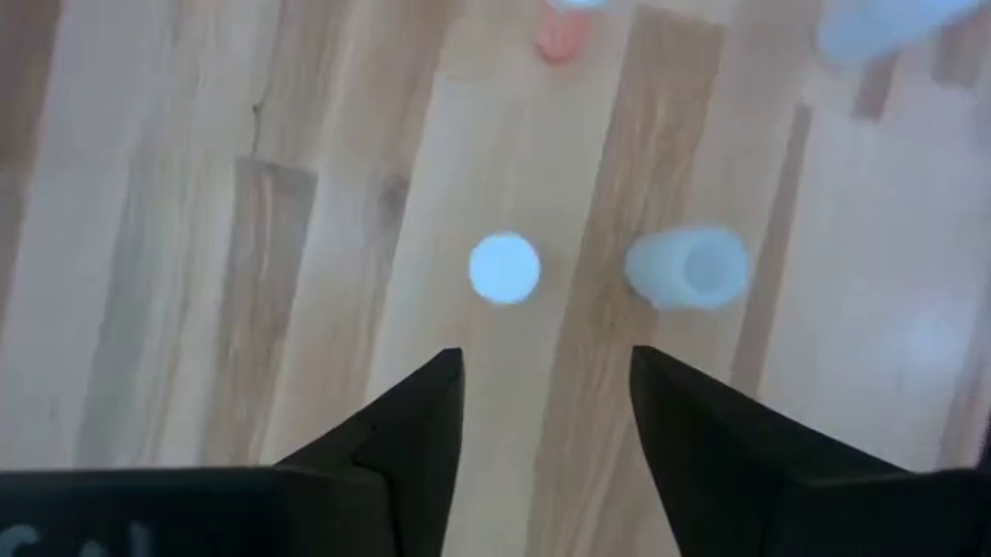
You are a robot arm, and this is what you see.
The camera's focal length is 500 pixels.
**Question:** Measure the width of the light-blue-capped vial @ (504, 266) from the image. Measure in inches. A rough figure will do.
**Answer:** approximately 1 inch

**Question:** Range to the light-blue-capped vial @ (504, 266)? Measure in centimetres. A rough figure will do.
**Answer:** approximately 18 centimetres

